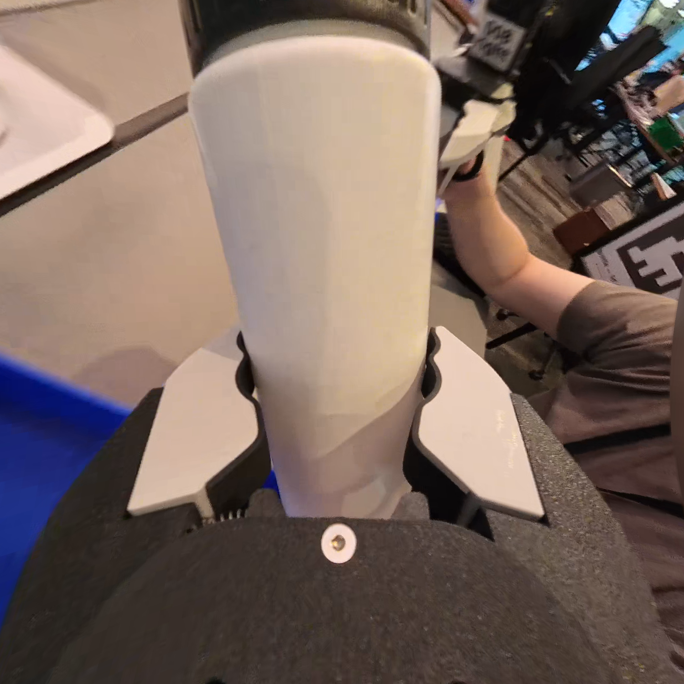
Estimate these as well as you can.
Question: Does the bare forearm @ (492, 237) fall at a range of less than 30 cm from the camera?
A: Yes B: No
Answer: B: No

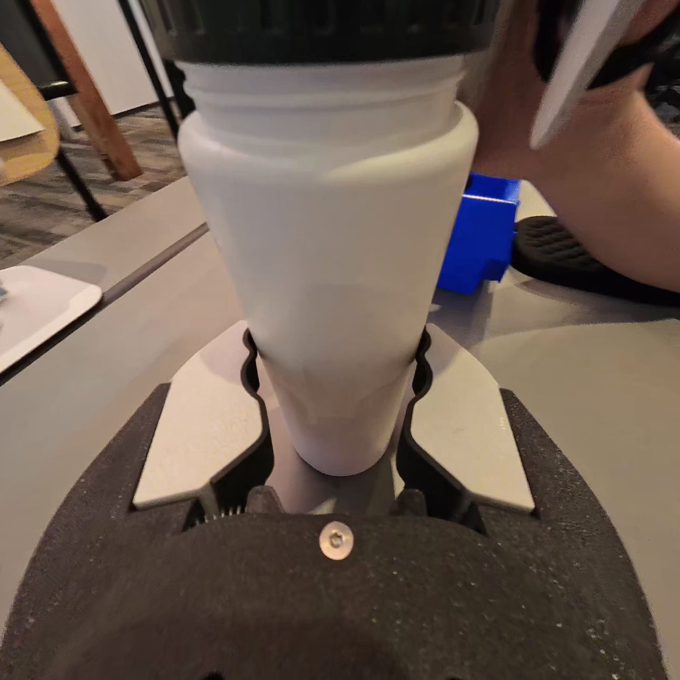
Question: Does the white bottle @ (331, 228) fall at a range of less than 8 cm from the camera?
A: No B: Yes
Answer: B: Yes

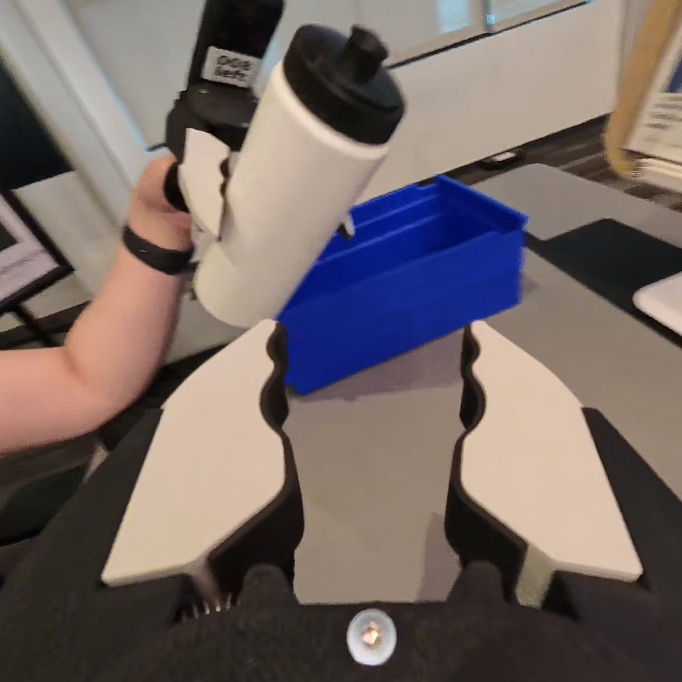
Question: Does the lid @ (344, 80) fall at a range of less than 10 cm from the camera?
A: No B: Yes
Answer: A: No

